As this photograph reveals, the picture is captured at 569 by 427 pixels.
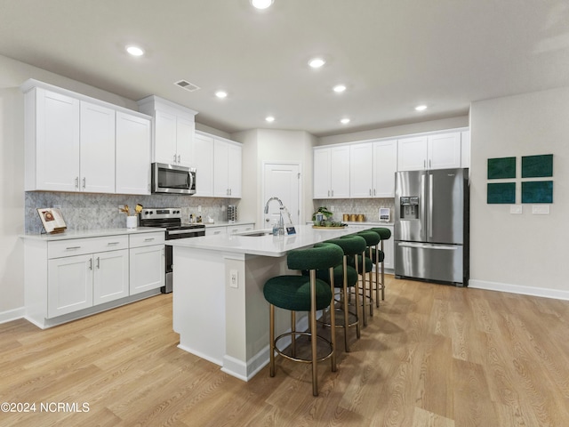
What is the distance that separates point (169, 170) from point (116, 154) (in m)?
0.74

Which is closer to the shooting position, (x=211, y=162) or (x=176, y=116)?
(x=176, y=116)

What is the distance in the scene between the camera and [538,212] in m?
3.81

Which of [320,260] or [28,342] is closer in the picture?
[320,260]

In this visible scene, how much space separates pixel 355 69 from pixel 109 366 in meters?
3.64

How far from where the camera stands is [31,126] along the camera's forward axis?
9.66 feet

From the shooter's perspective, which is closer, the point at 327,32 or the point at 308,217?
the point at 327,32

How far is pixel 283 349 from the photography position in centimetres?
233

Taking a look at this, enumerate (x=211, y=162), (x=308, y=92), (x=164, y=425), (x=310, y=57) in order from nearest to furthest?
(x=164, y=425) → (x=310, y=57) → (x=308, y=92) → (x=211, y=162)

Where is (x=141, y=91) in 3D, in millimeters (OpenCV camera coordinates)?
(-1905, -1632, 3779)

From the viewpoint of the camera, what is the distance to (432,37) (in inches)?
102

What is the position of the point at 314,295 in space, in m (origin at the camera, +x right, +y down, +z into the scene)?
(0.18, 0.50, 1.71)

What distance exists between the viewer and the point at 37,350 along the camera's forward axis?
2.34 m

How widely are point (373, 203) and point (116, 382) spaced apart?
16.2 ft

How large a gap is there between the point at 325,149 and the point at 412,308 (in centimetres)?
355

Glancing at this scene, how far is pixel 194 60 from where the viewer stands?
118 inches

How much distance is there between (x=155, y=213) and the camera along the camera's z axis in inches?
168

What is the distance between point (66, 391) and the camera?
71.3 inches

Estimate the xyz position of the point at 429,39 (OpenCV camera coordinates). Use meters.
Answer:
(1.34, -1.61, 2.62)

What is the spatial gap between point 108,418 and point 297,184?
4.65 meters

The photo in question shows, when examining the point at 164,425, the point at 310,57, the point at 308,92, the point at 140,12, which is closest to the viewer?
the point at 164,425

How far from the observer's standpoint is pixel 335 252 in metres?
1.79

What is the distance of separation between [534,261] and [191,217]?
5.18 metres
